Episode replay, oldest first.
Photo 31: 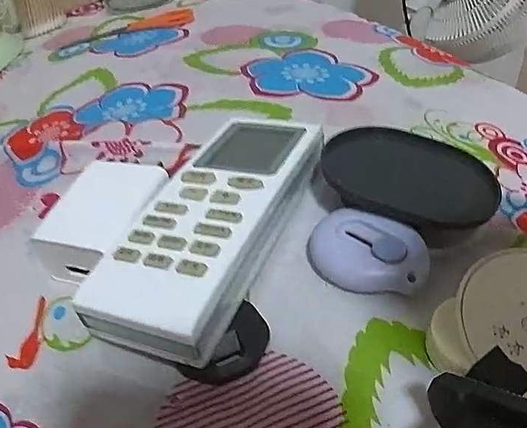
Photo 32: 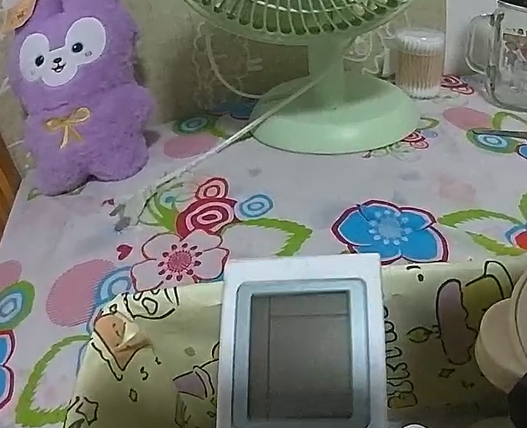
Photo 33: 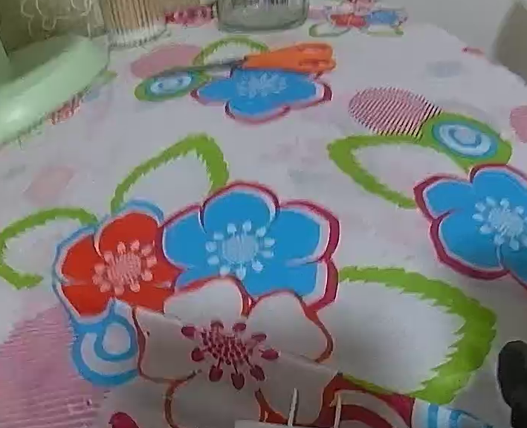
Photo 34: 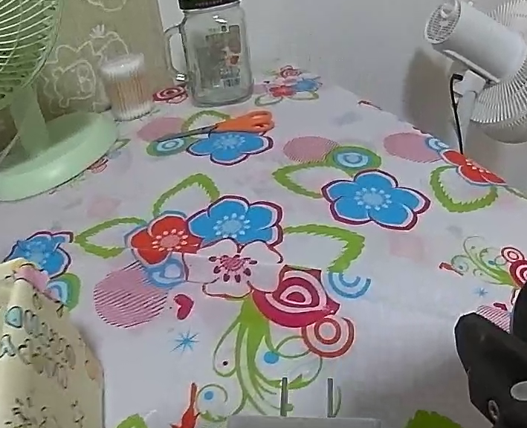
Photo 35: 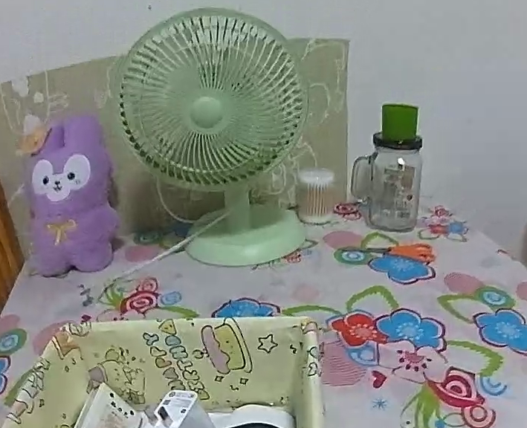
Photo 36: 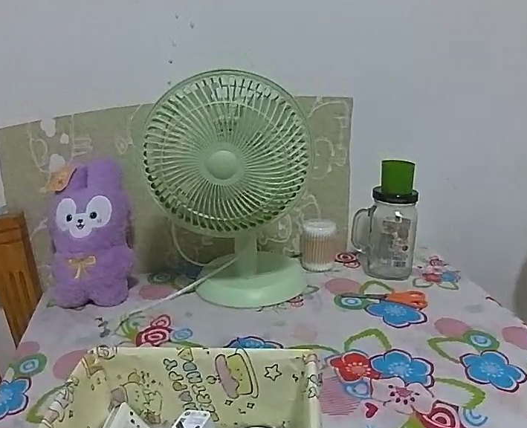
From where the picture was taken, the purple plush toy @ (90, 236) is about 63.6 centimetres away.
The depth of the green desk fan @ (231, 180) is 54.0 centimetres.
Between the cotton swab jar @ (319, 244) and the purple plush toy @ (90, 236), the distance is 35.8 centimetres.
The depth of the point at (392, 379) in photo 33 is 13.2 centimetres.
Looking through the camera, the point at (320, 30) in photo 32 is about 33.0 centimetres away.
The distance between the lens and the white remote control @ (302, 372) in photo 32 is 10.8 centimetres.
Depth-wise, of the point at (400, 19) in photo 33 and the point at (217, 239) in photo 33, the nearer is the point at (217, 239) in photo 33.
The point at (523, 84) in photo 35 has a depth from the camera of 77.0 centimetres.
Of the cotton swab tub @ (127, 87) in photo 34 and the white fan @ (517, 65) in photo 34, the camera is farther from the white fan.
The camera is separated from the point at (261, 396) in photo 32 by 10.6 centimetres.
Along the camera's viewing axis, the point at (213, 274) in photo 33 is 17.3 centimetres out.
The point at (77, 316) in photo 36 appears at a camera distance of 62.9 centimetres.
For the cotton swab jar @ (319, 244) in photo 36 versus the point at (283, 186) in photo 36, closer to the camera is the point at (283, 186) in photo 36.
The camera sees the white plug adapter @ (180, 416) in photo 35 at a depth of 27.5 centimetres.
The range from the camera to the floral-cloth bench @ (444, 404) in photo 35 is 33.9 centimetres.
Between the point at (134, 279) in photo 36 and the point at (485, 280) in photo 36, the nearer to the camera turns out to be the point at (134, 279) in photo 36.
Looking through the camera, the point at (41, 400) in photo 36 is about 43.5 centimetres away.
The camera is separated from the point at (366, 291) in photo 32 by 11.8 centimetres.
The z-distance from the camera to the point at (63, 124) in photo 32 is 39.5 centimetres.
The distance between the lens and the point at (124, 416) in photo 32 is 13.3 centimetres.
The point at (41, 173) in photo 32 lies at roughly 42.5 centimetres from the camera.
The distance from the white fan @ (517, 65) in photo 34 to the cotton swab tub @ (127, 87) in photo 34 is 59.7 centimetres.
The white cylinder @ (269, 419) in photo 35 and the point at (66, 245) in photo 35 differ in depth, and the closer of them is the white cylinder @ (269, 419) in photo 35.
